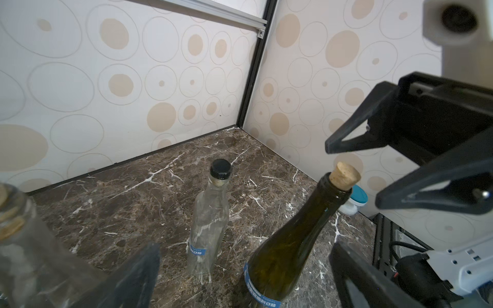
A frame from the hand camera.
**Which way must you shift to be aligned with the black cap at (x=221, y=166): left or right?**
Left

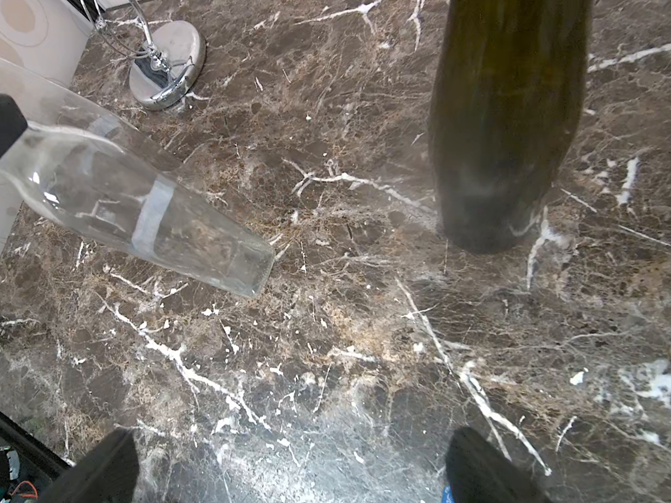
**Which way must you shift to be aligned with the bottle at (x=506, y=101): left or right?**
Right

